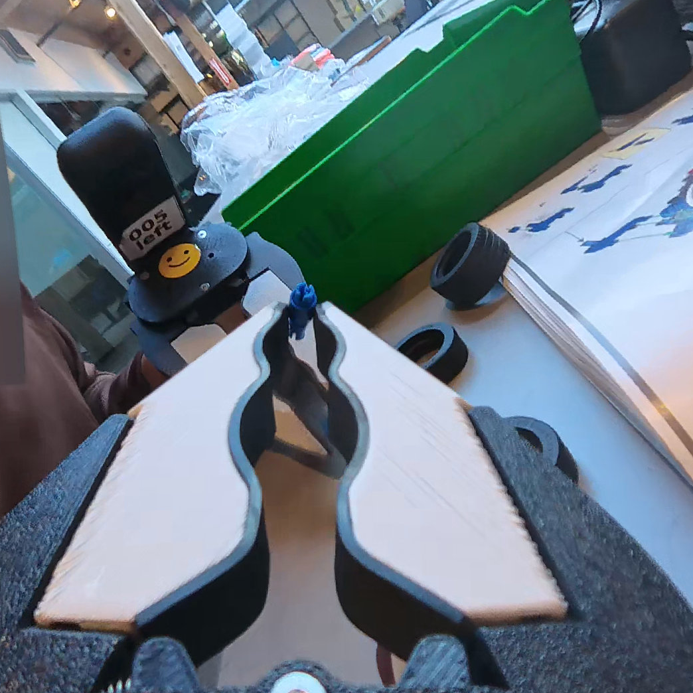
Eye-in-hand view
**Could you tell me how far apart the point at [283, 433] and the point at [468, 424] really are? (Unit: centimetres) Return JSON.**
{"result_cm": 14.8}

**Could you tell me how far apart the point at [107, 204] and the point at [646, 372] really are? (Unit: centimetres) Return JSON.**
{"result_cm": 23.3}

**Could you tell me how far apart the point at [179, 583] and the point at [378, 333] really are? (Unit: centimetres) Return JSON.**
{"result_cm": 29.6}

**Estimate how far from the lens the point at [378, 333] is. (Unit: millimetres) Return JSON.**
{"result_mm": 355}

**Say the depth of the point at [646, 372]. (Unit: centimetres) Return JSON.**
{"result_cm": 15.6}

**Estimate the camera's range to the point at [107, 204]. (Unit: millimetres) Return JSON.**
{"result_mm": 251}

